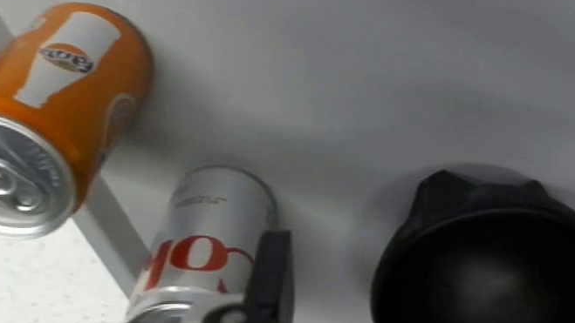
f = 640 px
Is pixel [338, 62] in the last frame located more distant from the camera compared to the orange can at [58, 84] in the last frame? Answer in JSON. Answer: {"result": true}
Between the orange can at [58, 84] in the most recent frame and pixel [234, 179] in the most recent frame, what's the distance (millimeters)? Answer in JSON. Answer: {"result_mm": 116}
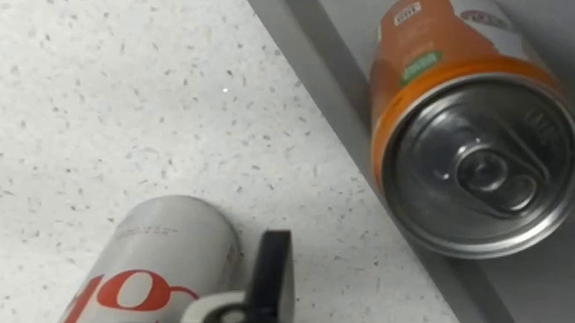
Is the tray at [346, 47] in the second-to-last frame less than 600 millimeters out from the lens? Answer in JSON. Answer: {"result": true}
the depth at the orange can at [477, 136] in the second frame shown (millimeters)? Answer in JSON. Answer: {"result_mm": 158}
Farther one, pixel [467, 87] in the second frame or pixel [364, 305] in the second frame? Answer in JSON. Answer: {"result": "pixel [364, 305] in the second frame"}
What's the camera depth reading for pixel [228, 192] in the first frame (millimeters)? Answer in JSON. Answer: {"result_mm": 327}
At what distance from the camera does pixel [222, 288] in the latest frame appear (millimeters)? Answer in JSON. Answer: {"result_mm": 268}
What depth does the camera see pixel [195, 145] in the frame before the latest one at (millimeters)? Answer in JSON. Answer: {"result_mm": 344}
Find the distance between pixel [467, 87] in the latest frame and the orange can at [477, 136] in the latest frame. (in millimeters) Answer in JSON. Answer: {"result_mm": 14}
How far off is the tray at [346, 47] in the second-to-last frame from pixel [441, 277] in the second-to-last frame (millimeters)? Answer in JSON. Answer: {"result_mm": 139}
